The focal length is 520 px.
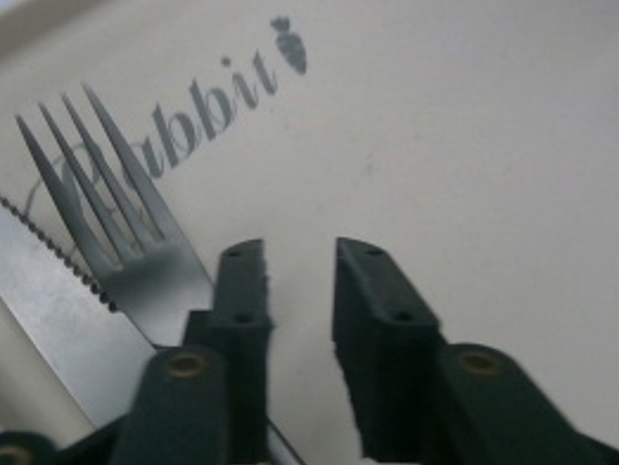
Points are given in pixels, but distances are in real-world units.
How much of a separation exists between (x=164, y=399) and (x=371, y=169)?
106 millimetres

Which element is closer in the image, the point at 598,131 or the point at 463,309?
the point at 463,309

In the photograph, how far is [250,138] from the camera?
0.15m

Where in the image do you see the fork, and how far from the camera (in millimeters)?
(107,221), 127 millimeters

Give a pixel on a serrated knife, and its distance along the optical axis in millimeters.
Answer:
(10, 276), 116 millimeters

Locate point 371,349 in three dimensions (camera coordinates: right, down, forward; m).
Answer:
(0.009, 0.018, 0.079)

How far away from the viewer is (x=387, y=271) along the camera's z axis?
0.297 ft

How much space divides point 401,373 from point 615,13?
19.1 cm

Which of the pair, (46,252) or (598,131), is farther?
(598,131)

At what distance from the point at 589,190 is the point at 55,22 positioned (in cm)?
17.0

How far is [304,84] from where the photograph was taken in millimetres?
157

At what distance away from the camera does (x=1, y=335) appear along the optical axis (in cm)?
11.1

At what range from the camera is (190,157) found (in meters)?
0.14

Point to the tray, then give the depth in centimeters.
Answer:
(525, 141), 17.3 centimeters

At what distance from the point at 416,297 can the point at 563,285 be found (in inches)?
3.85

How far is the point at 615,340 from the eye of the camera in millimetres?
160

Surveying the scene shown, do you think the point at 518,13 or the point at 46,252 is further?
the point at 518,13

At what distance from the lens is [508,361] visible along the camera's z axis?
0.07m

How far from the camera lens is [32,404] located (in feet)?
0.36

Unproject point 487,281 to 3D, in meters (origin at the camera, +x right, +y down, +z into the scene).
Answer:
(0.051, 0.014, 0.154)
